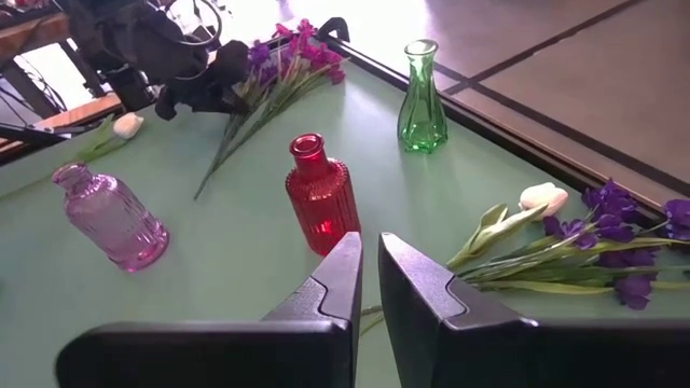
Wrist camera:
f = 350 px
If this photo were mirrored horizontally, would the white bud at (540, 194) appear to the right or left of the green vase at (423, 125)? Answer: left
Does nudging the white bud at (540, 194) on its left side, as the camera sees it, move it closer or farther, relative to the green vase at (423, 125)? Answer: farther
